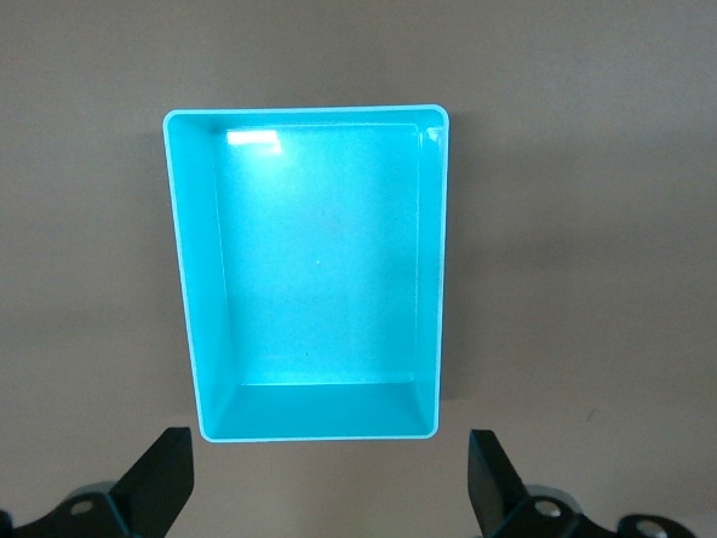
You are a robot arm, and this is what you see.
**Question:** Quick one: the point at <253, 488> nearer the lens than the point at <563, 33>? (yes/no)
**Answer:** No

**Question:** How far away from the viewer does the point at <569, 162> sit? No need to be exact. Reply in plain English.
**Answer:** Relative to the camera, the point at <569, 162> sits at a depth of 20in.

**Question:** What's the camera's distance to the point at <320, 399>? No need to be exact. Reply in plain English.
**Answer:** The depth of the point at <320, 399> is 21in.

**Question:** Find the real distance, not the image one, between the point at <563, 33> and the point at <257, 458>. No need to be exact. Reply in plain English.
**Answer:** The Euclidean distance from the point at <563, 33> to the point at <257, 458> measures 24in.

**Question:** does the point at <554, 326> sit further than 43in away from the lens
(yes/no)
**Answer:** No

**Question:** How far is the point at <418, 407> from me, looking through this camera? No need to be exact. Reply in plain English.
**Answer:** Looking through the camera, the point at <418, 407> is about 20in away.

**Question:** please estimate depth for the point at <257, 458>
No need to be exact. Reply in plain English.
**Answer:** From the viewpoint of this photo, the point at <257, 458> is 23in away.

